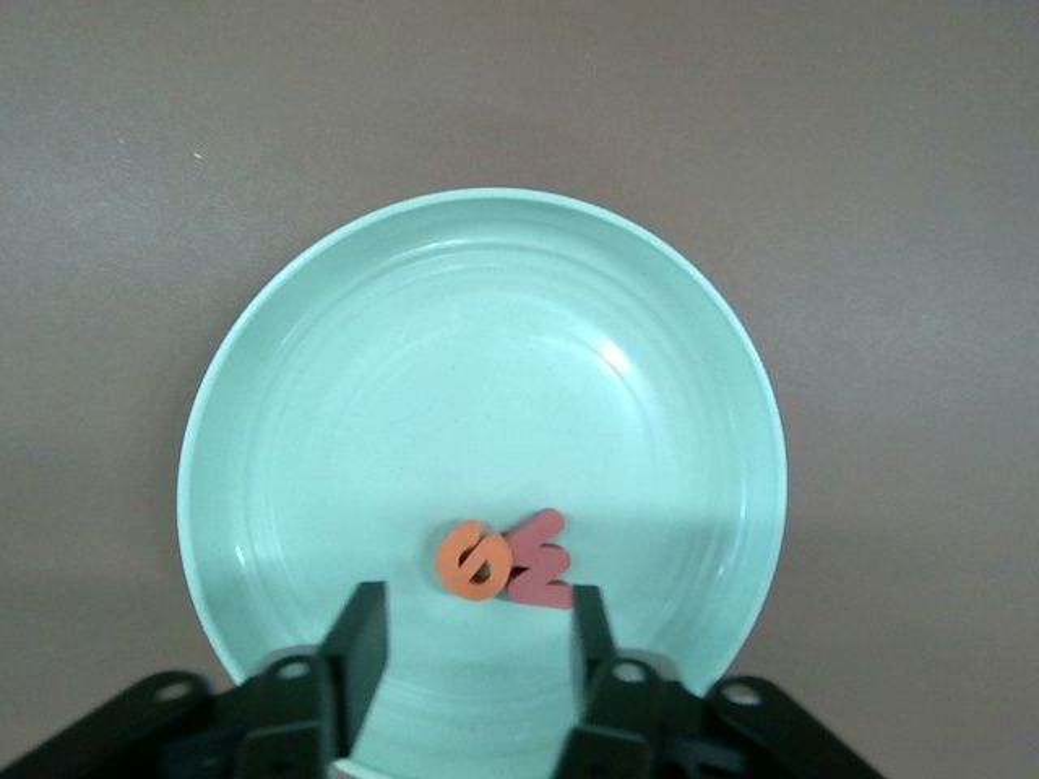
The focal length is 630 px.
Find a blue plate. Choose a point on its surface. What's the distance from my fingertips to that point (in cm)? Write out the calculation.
Where the fingertips would meet: at (482, 620), depth: about 16.4 cm
Blue plate: at (492, 356), depth: about 22.2 cm
Forward = object depth - fingertip depth = 22.2 - 16.4 = 5.8 cm
Right of the fingertips: about 0.0 cm
Down from the fingertips: about -7.2 cm
Total distance = sqrt(forward^2 + right^2 + down^2) = sqrt(5.8^2 + 0.0^2 + (-7.2)^2) = 9.2 cm
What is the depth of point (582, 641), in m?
0.130
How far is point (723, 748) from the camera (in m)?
0.101
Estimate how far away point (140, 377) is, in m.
0.209
